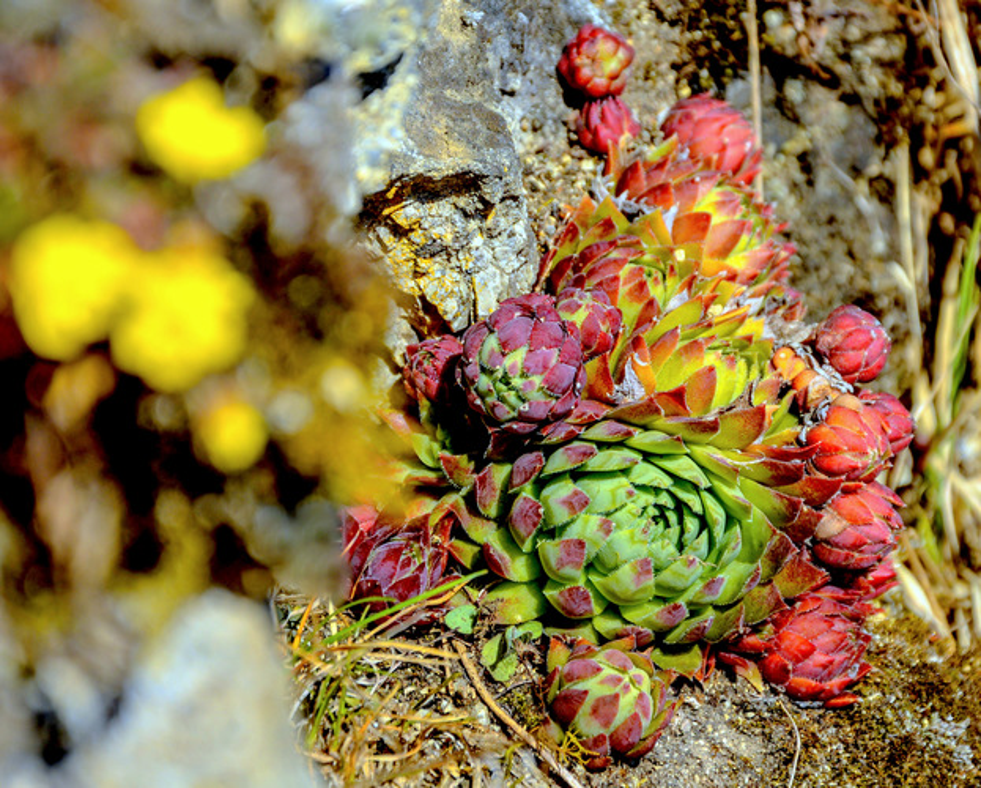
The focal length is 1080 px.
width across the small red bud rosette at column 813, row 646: 2.0 centimetres
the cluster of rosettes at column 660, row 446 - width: 6.6 centimetres
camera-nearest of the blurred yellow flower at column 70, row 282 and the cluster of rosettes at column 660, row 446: The blurred yellow flower
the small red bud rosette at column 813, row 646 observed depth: 14.5 centimetres
